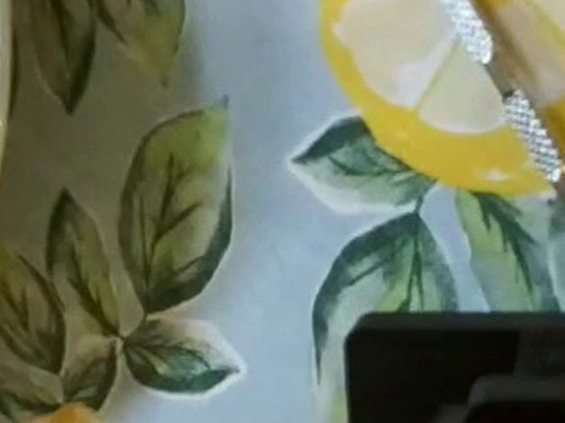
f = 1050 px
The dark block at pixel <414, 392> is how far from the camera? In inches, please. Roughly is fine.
It's roughly 6 inches from the lens.
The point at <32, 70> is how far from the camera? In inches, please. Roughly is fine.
It's roughly 11 inches from the lens.
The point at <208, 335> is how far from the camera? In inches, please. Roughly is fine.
It's roughly 10 inches from the lens.
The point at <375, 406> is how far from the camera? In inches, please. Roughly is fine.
It's roughly 7 inches from the lens.
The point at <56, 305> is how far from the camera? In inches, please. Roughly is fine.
It's roughly 11 inches from the lens.
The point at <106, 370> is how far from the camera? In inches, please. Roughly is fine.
It's roughly 11 inches from the lens.
